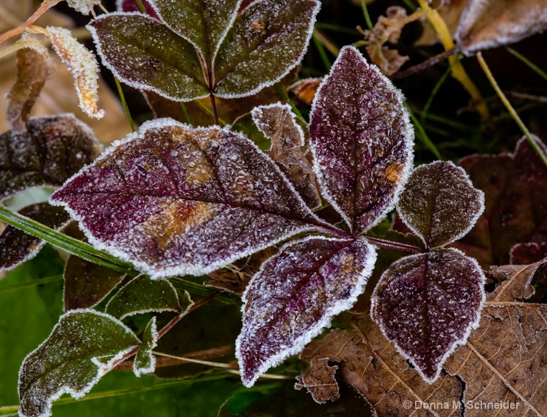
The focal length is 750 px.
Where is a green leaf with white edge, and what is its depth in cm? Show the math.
Pixel: (149, 55)
Edge pixels: (91, 21), (208, 92)
Size in pixels = √((208 − 91)² + (92 − 21)²) = 137 px
Physical size ≈ 2.9 cm
Depth = focal length × physical size / size in pixels = 750 × 2.9 / 137 = 15.9 cm
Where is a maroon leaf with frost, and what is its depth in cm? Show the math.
Pixel: (184, 199)
Edge pixels: (52, 195), (323, 223)
Size in pixels = √((323 − 52)² + (223 − 195)²) = 272 px
Physical size ≈ 5.1 cm
Depth = focal length × physical size / size in pixels = 750 × 5.1 / 272 = 14.1 cm
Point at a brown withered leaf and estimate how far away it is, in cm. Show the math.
Pixel: (383, 372)
Edge pixels: (313, 342), (457, 413)
Size in pixels = √((457 − 313)² + (413 − 342)²) = 161 px
Physical size ≈ 3.5 cm
Depth = focal length × physical size / size in pixels = 750 × 3.5 / 161 = 16.3 cm
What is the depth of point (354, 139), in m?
0.15
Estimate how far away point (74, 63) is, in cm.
15.1
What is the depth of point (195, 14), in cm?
15.5
